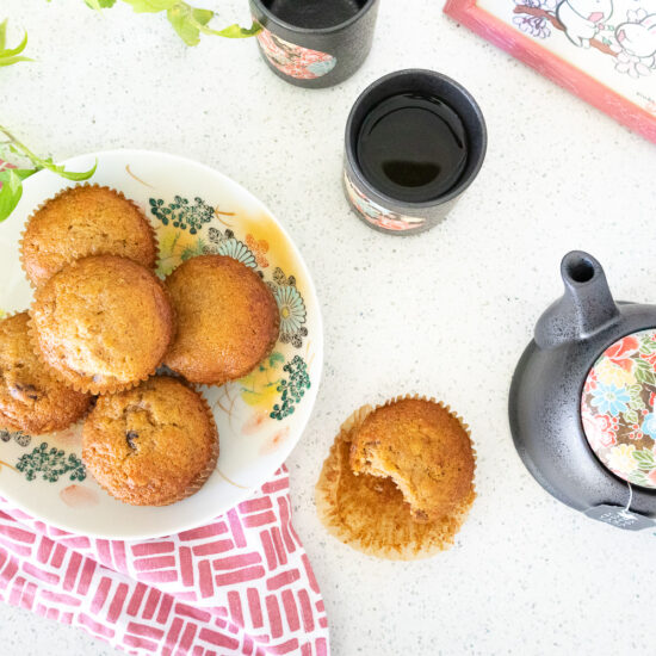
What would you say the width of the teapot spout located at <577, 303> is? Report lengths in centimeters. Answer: 2.7 centimeters.
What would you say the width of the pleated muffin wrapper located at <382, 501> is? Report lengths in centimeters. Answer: 8.5 centimeters.
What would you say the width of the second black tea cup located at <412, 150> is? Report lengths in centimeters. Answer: 7.4 centimeters.
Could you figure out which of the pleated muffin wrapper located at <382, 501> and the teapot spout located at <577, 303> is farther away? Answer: The pleated muffin wrapper.
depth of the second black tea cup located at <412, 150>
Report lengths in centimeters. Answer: 54.7 centimeters.
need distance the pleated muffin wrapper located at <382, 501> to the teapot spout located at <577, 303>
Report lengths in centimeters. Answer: 17.8 centimeters.
